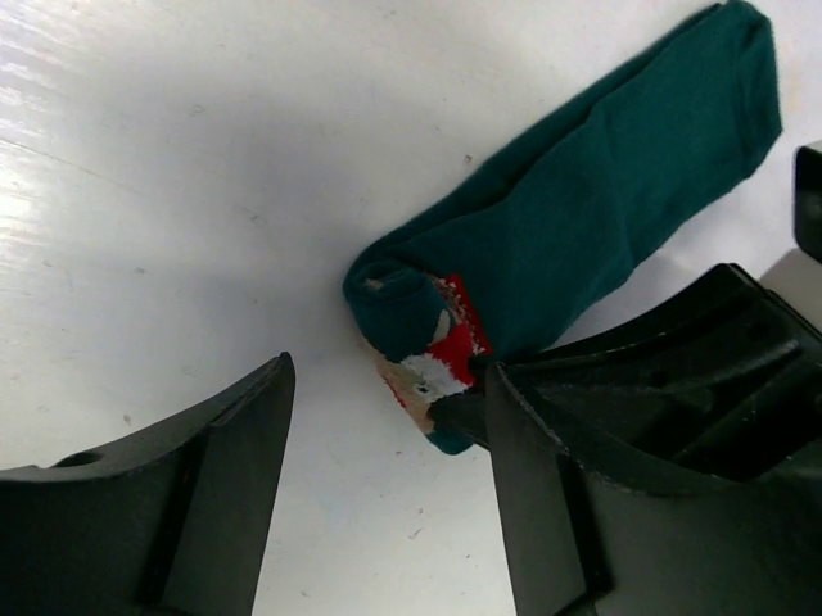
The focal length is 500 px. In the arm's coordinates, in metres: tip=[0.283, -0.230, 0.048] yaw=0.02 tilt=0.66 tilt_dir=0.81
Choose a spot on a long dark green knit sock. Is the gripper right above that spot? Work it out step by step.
Long dark green knit sock: pixel (489, 275)
Where the gripper would land: (340, 319)
Gap right in the picture ~ 0.058 m
Gap up in the picture ~ 0.010 m
Picture right, in the arm's axes = (cos(yaw), sin(yaw)) = (cos(0.02), sin(0.02)) = (1.000, 0.020)
Picture up, in the arm's axes = (-sin(yaw), cos(yaw)) = (-0.020, 1.000)
Move = gap right * picture right + gap up * picture up = 0.058 * (1.000, 0.020) + 0.010 * (-0.020, 1.000) = (0.058, 0.011) m
Goal = tip + move = (0.283, -0.230) + (0.058, 0.011) = (0.341, -0.219) m
Distance to move = sqrt(0.058**2 + 0.011**2) = 0.059 m
Lined up (within 0.02 m)? 0.059 >= 0.02, so no
